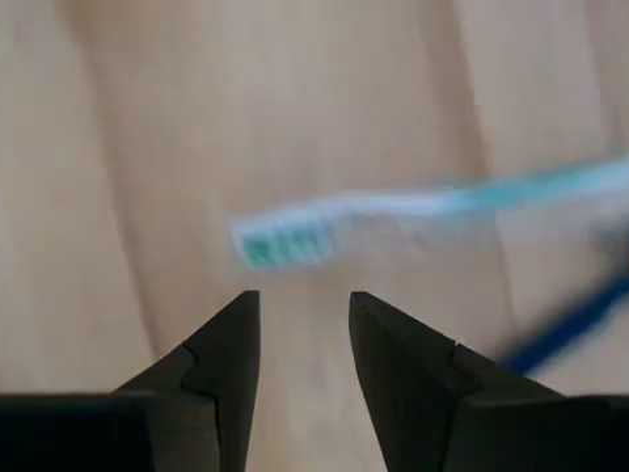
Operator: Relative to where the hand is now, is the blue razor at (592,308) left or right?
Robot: Right!
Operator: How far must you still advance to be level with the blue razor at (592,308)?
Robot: 1.9 inches in the pointing direction.
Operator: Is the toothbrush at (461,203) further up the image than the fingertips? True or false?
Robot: True.
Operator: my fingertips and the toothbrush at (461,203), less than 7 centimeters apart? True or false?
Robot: false
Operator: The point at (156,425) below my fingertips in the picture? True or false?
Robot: True.
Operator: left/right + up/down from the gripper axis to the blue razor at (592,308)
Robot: It's 4.5 inches right and 1.0 inches down in the gripper's frame.
